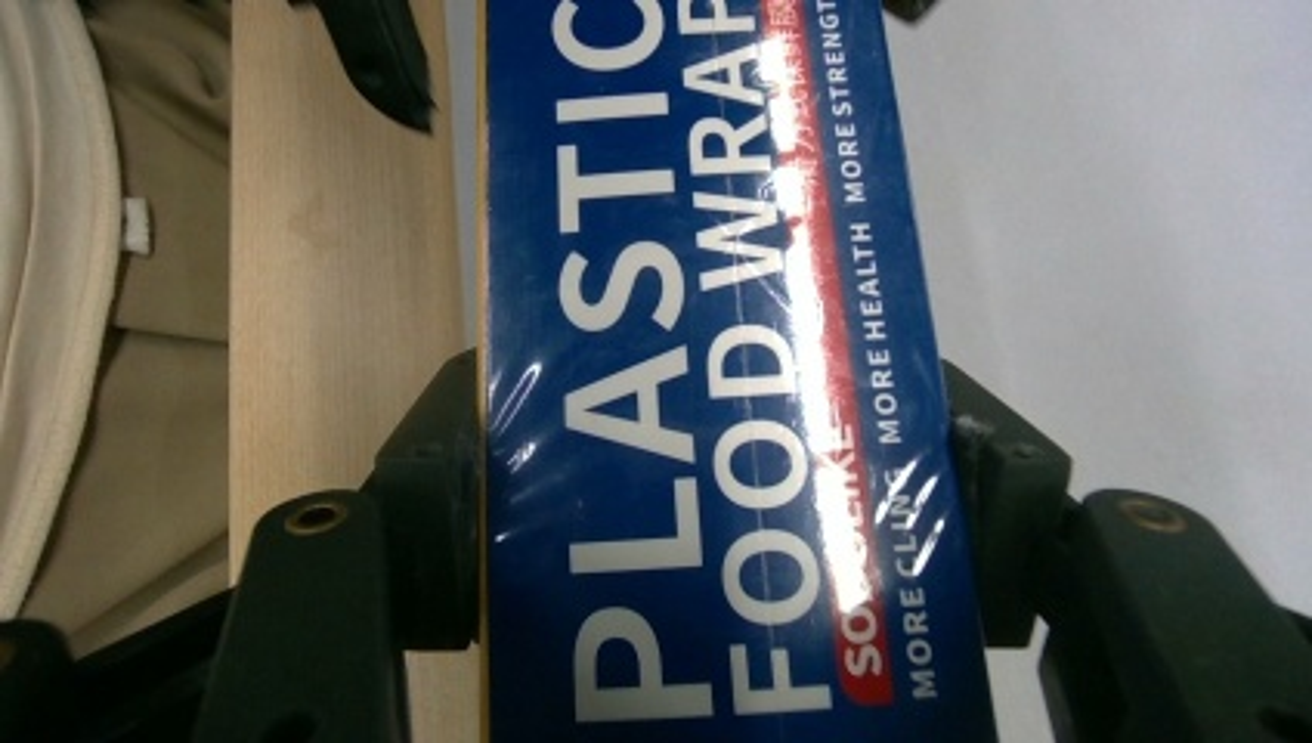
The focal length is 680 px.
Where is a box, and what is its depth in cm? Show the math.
Location: (694, 385)
Opposite edges: (484, 371), (939, 371)
Span in pixels = 939 - 484 = 455 px
True span ≈ 4.7 cm
Depth = focal length * true span / span in pixels = 680 * 4.7 / 455 = 7.0 cm
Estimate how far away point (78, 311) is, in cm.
18.5
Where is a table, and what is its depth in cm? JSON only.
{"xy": [341, 233], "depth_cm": 20.2}
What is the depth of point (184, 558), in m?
0.189
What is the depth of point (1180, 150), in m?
0.196
